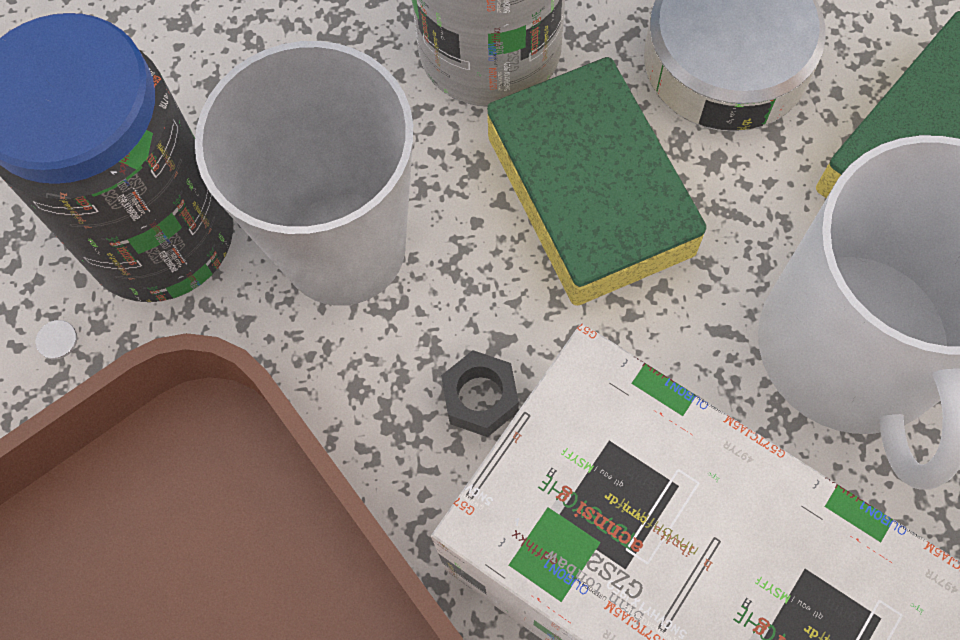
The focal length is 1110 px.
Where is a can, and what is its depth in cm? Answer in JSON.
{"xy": [733, 58], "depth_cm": 53.0}
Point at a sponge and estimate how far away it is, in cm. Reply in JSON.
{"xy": [594, 180], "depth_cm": 51.4}
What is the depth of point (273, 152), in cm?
49.6
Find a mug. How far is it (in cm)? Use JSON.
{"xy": [897, 284], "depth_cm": 52.1}
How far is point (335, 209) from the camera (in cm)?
54.2
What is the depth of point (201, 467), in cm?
50.1
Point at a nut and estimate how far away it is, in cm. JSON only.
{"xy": [474, 370], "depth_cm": 50.3}
